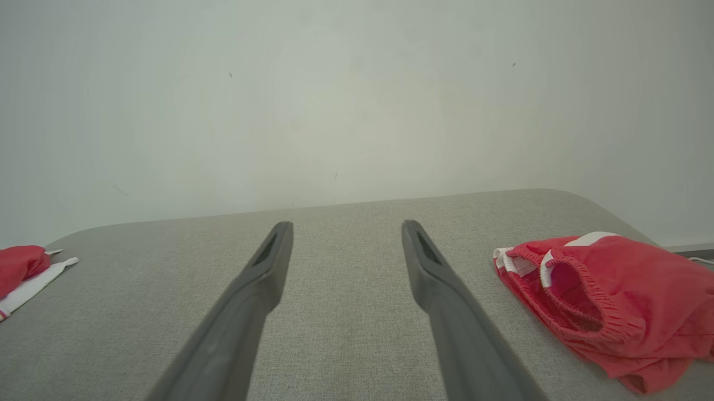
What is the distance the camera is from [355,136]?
57.8 centimetres

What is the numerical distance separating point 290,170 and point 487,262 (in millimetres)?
454

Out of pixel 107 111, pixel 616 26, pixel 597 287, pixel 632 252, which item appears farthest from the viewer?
pixel 107 111

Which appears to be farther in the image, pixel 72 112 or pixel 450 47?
pixel 72 112

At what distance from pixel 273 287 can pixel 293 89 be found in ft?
1.752

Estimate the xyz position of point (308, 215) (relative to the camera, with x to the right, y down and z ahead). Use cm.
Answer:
(-7.8, 2.5, 46.3)

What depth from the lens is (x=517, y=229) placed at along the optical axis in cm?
35.8

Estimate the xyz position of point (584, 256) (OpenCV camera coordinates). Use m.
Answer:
(0.204, 0.050, 0.236)

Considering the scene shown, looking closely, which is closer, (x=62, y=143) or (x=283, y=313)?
(x=283, y=313)

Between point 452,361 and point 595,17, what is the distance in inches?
26.10

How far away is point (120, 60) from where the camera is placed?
0.542 meters

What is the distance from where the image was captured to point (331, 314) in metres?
0.265

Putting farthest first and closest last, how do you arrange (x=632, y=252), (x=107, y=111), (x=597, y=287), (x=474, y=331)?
(x=107, y=111), (x=632, y=252), (x=597, y=287), (x=474, y=331)

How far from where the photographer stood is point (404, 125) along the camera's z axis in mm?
560

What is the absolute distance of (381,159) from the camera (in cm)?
59.5

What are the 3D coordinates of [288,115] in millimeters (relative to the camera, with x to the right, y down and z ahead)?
(-137, -177, 567)

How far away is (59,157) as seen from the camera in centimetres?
64.7

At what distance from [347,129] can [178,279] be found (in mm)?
398

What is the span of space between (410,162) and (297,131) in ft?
0.831

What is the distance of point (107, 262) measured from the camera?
15.58 inches

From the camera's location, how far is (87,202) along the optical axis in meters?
0.698

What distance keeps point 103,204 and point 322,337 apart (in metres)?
0.784

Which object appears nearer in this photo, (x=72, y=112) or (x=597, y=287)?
(x=597, y=287)
